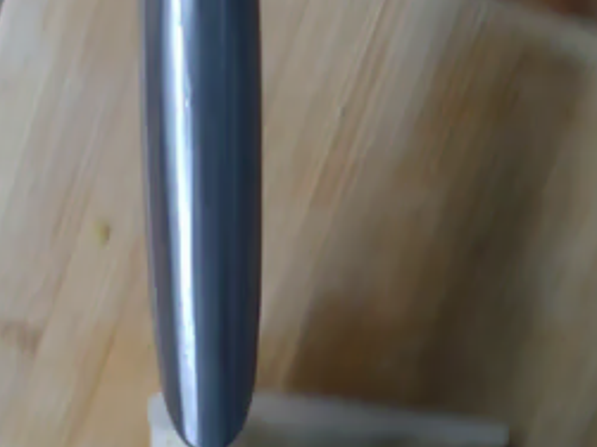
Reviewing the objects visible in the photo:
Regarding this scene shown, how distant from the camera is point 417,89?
300 millimetres

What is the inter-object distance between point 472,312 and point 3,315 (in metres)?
0.132

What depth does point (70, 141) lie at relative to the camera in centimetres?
29.3

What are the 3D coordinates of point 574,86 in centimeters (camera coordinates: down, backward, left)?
(-3.8, -30.4, -7.6)

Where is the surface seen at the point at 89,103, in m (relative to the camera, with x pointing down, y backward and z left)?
(-0.033, -0.292, 0.057)

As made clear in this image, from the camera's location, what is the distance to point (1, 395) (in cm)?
29.9

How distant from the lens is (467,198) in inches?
11.99

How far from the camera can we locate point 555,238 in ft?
1.009

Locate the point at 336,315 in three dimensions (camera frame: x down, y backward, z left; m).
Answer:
(0.026, -0.305, -0.011)

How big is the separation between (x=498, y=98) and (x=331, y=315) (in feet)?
0.248

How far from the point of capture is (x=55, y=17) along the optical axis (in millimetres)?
288

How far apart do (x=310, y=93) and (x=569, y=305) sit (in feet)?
0.312

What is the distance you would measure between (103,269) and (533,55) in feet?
0.435

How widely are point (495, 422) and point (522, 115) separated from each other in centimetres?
8.8

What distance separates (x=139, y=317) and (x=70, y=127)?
5.6 cm

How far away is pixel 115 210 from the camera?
0.296 m

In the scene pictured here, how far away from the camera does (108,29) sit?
0.952ft

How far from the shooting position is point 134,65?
292 mm
